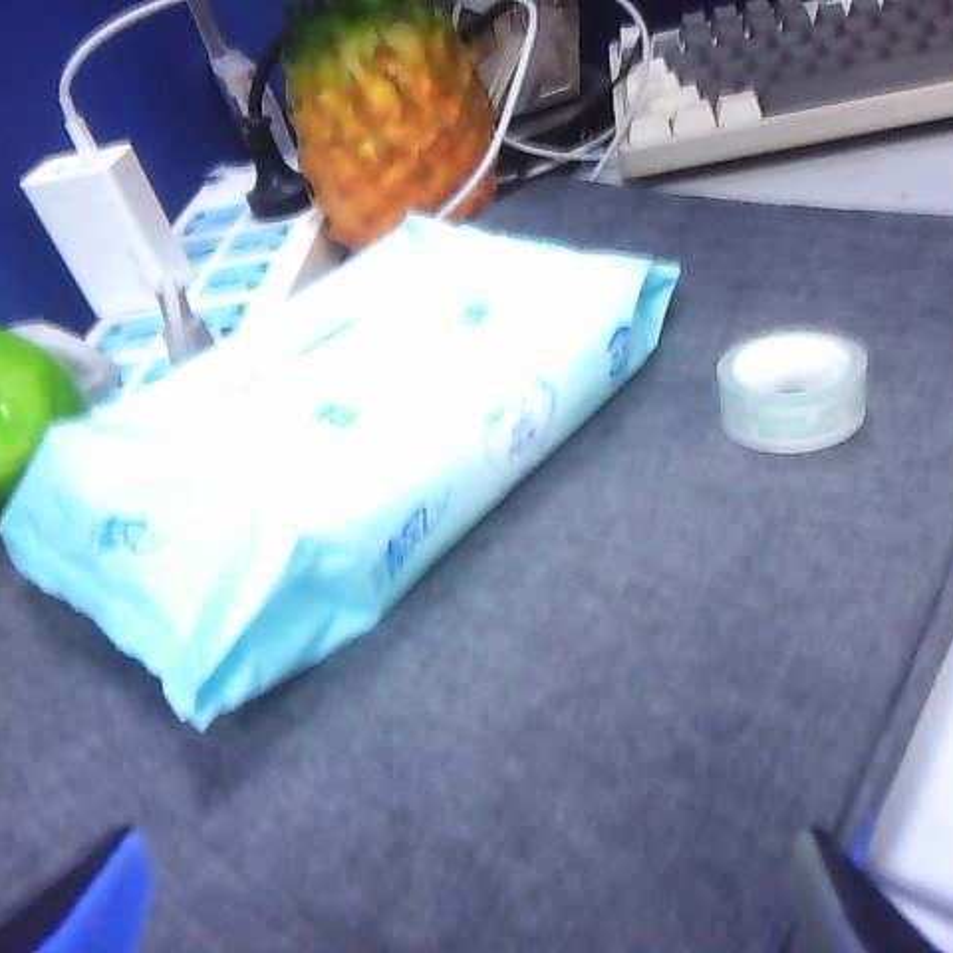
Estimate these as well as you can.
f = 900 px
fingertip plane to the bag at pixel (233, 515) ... 5.4 inches
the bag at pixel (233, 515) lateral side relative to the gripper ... Left
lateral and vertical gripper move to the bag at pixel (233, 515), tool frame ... 3.0 inches left; 1.8 inches down
